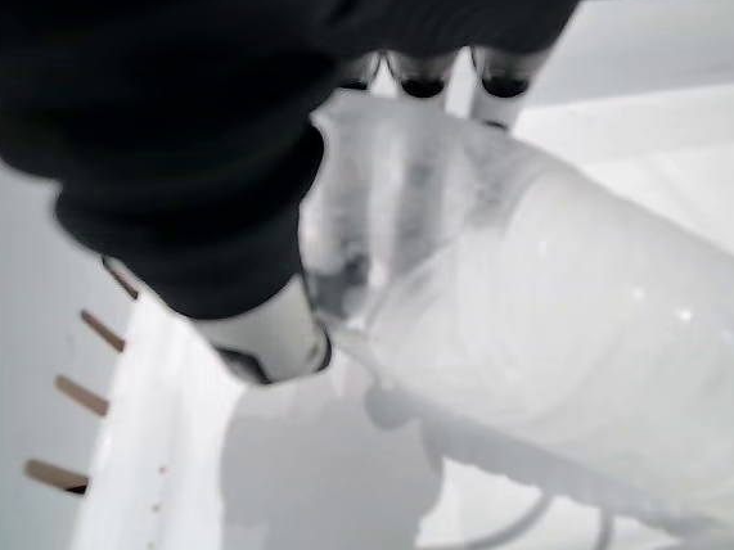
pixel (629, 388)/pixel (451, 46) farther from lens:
Pixel (629, 388)
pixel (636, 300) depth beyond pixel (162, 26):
56 mm
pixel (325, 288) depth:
104 mm
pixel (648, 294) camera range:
94 mm
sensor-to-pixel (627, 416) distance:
100 mm
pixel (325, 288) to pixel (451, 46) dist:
60 mm
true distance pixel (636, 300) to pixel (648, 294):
3 mm
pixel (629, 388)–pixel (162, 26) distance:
113 mm
